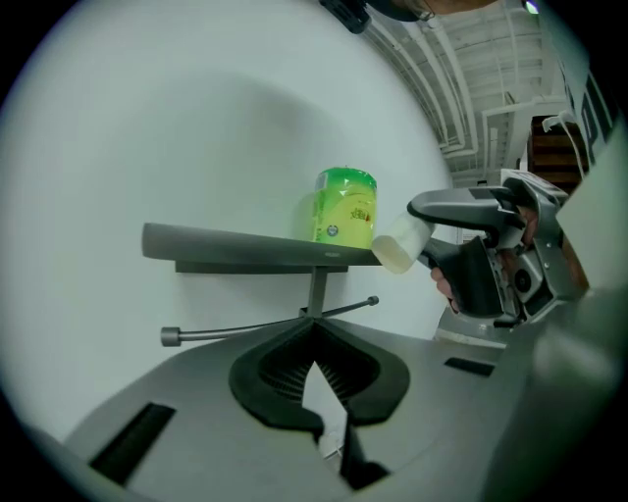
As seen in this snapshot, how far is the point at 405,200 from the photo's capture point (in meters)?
0.424

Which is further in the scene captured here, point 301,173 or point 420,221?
point 301,173

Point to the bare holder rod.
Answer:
(211, 334)

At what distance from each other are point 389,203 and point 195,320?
1.513 ft

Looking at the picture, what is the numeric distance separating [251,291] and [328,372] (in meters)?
0.136

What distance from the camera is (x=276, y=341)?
71 millimetres

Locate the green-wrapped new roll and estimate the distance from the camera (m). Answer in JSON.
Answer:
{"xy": [345, 207], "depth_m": 0.168}

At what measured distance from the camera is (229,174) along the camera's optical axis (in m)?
0.155

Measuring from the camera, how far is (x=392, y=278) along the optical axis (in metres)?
0.394

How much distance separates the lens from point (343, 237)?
16.9 cm

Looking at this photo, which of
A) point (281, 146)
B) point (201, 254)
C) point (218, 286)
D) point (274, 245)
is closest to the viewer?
point (201, 254)

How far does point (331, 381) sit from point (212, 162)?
248 millimetres

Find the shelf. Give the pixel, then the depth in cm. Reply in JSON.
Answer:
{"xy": [227, 246], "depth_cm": 8.2}

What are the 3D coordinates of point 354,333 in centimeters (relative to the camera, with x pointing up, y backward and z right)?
(-5.0, -7.9, 2.4)

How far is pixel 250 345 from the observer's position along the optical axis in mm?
64

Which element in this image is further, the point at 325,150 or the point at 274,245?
the point at 325,150

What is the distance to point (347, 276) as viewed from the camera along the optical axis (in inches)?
11.40

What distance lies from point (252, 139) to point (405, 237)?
217mm

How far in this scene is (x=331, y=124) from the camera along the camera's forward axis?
0.236 meters

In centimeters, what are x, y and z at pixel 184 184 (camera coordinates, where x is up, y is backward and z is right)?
(7.3, -12.8, -14.5)
